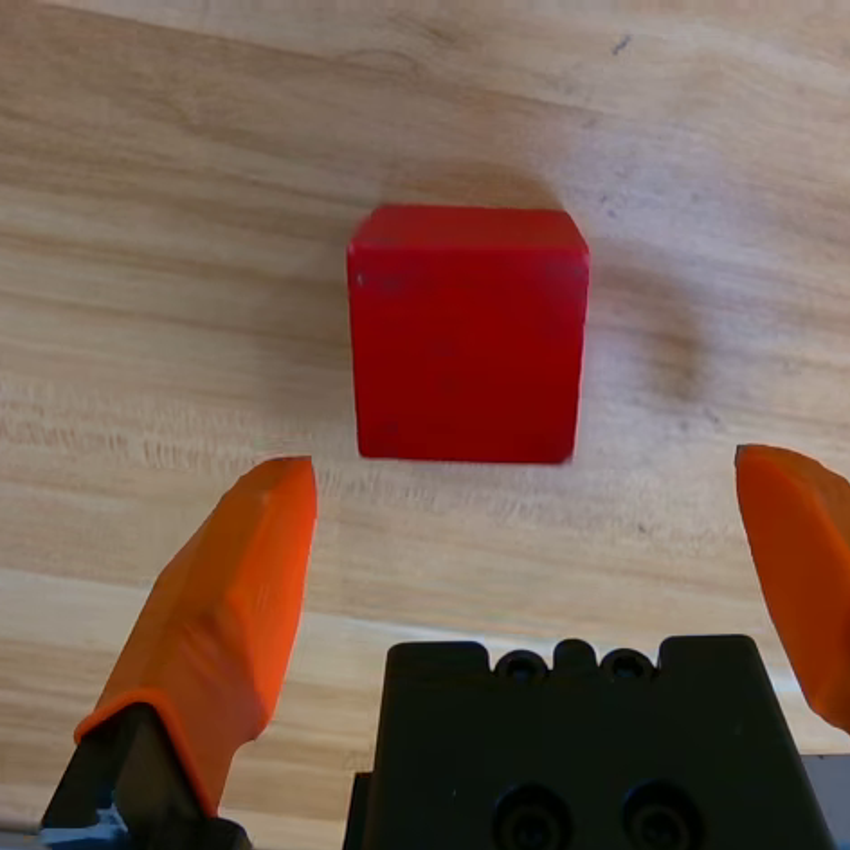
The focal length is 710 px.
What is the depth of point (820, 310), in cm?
16.0
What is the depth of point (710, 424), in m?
0.173
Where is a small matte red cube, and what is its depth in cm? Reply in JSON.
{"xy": [467, 296], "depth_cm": 11.7}
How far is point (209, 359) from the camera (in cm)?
16.6
